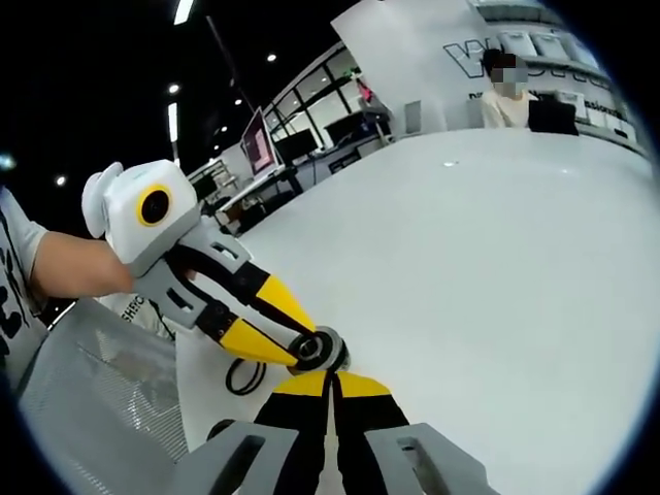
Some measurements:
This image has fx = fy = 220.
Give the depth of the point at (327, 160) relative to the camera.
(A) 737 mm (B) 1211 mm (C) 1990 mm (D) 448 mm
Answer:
C
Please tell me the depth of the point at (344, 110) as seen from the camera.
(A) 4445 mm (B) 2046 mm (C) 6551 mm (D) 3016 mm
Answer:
D
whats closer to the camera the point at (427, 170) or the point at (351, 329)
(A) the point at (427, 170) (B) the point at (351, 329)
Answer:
B
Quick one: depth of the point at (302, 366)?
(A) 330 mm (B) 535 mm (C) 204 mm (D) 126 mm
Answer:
D
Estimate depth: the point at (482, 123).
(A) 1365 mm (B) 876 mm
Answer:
A
